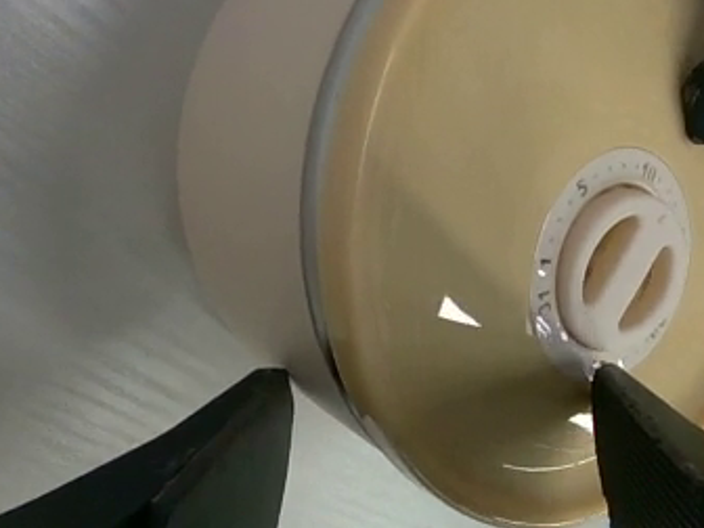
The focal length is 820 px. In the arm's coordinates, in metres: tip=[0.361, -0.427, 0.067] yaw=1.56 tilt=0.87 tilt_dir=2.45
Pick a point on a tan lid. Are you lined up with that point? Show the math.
Tan lid: pixel (531, 45)
Spot straight below the gripper: (432, 387)
Offset right in the picture ≈ 0.004 m
Offset up in the picture ≈ 0.059 m
Picture right, in the arm's axes = (cos(yaw), sin(yaw)) = (cos(1.56), sin(1.56)) = (0.011, 1.000)
Picture up, in the arm's axes = (-sin(yaw), cos(yaw)) = (-1.000, 0.011)
Move = offset right × picture right + offset up × picture up = 0.004 × (0.011, 1.000) + 0.059 × (-1.000, 0.011) = (-0.059, 0.005) m
New position = tip + move = (0.361, -0.427) + (-0.059, 0.005) = (0.302, -0.422) m
Length of the move = √((-0.059)² + 0.005²) = 0.059 m
Lined up (within 0.02 m)? 0.059 ≥ 0.02, so no
